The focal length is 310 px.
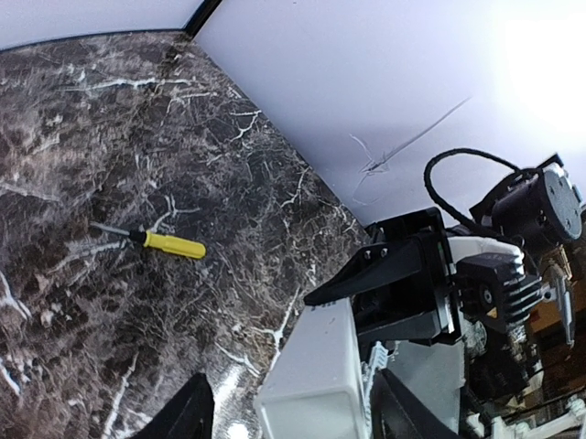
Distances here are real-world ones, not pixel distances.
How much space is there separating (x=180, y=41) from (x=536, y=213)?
743mm

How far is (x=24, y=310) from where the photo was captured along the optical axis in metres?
0.21

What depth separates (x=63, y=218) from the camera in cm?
28.4

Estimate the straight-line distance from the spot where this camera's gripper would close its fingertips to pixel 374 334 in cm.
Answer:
10.7

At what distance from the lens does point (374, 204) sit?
78.2 centimetres

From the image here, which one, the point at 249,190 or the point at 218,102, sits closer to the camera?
the point at 249,190

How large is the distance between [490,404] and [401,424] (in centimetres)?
410.1

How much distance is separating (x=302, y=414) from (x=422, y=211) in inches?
6.47

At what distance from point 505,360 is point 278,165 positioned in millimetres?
3390

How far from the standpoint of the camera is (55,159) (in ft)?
0.99

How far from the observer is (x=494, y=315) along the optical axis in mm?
130

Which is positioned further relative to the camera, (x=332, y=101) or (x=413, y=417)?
(x=332, y=101)

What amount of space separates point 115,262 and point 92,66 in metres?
0.34

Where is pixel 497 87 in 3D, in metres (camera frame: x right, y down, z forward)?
(0.466, -0.293, 0.538)

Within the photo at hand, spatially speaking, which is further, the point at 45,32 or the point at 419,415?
the point at 45,32

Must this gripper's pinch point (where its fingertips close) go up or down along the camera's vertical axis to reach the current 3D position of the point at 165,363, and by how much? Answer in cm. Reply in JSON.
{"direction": "down", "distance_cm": 9.5}

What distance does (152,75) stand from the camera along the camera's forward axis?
49.9 centimetres

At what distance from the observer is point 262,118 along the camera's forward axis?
0.69m

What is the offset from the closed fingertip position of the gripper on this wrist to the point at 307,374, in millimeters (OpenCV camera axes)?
(4, -8, -5)

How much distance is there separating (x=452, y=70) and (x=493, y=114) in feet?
0.44

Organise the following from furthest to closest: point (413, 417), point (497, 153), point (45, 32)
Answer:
point (497, 153)
point (45, 32)
point (413, 417)

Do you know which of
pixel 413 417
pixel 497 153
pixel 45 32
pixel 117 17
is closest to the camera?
pixel 413 417

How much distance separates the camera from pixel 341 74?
0.66 meters

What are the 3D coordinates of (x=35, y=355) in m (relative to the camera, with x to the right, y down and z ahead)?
(-0.224, 0.121, 0.201)

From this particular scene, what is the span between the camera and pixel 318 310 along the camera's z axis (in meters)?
0.17

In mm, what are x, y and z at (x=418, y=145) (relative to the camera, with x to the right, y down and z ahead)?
(310, -175, 673)

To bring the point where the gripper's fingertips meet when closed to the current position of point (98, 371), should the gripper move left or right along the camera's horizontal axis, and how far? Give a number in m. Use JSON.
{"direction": "left", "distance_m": 0.179}
